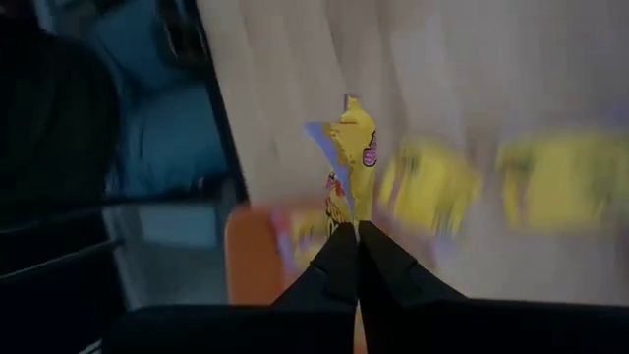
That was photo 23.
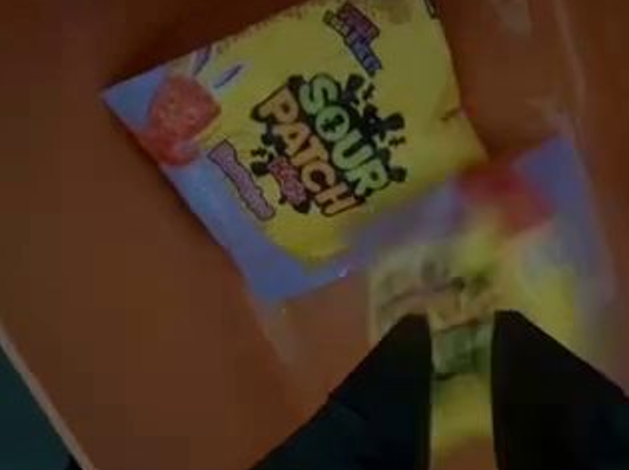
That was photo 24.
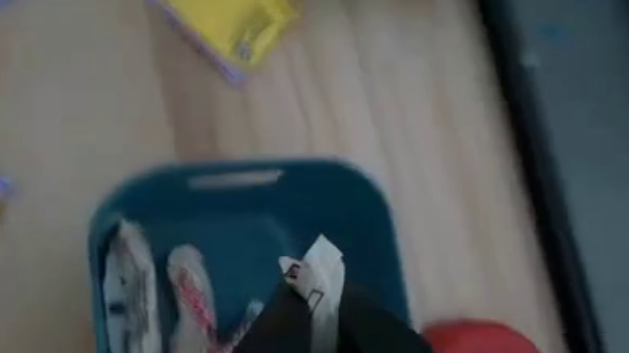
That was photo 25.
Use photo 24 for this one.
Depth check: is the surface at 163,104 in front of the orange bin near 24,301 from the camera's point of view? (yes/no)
No
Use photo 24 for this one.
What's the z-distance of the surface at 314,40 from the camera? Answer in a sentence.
From where the picture was taken, the surface at 314,40 is about 16.2 cm away.
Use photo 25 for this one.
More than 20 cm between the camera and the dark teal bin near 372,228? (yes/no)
Yes
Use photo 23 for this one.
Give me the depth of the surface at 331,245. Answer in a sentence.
The photo places the surface at 331,245 at a depth of 8.4 cm.
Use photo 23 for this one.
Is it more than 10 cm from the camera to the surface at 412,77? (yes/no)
Yes
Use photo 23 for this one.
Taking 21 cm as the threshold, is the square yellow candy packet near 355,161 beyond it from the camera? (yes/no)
No
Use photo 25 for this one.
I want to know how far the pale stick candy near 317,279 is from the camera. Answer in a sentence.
Seen from the camera, the pale stick candy near 317,279 lies at a depth of 9.4 cm.
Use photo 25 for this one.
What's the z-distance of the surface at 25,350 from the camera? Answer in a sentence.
The surface at 25,350 sits 23.3 cm from the camera.
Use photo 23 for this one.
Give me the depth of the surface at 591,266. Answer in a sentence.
From the lens, the surface at 591,266 is about 23.8 cm away.
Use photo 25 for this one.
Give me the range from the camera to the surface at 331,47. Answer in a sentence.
Judging by eye, the surface at 331,47 is 37.0 cm from the camera.
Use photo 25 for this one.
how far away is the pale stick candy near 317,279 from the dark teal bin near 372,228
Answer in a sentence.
The distance of the dark teal bin near 372,228 from the pale stick candy near 317,279 is about 17.5 cm.
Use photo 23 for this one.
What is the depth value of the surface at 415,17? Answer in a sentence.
The surface at 415,17 sits 26.2 cm from the camera.
